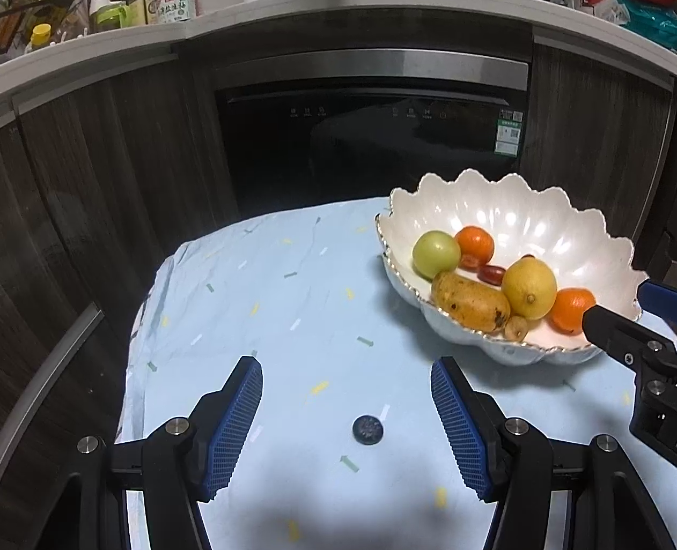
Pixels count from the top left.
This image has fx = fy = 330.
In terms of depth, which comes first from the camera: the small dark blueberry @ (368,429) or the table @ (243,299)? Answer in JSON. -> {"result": "small dark blueberry"}
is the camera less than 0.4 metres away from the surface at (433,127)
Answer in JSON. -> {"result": false}
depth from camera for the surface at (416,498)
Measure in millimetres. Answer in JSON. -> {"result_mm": 173}
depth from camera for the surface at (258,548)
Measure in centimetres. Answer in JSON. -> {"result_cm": 14.9}
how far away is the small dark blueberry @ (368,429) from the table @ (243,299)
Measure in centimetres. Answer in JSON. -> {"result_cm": 18.5}
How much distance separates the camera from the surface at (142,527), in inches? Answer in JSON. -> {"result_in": 5.8}
